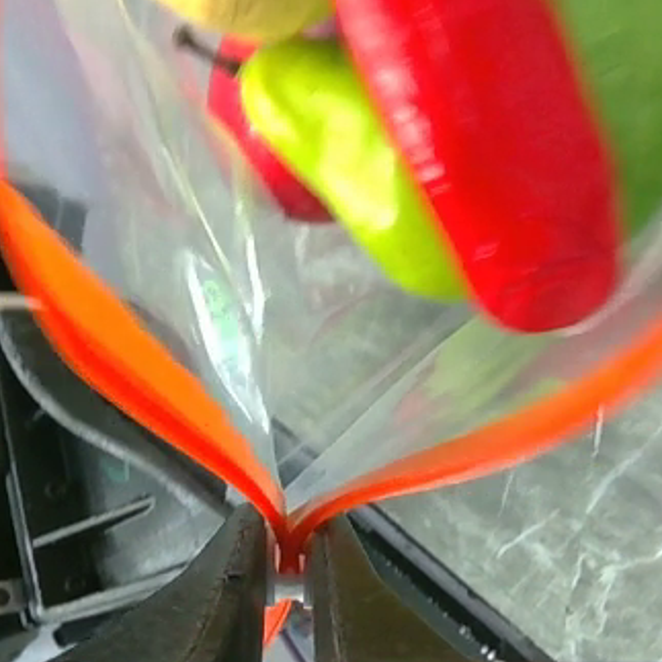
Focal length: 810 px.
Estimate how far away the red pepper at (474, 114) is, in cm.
10.5
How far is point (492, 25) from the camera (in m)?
0.103
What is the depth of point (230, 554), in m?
0.120
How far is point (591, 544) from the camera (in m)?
0.297
